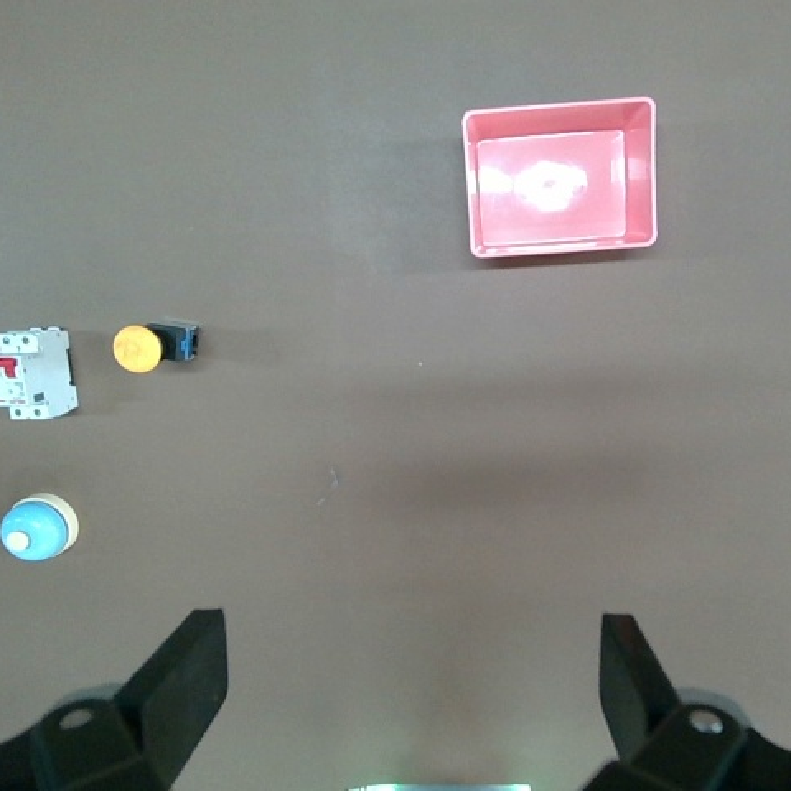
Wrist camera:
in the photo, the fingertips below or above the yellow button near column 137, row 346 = below
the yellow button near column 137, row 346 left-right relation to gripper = left
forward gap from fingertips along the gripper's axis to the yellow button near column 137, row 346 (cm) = 36
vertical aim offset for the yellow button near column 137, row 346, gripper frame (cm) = 6 up
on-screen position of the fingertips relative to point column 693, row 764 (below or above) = above
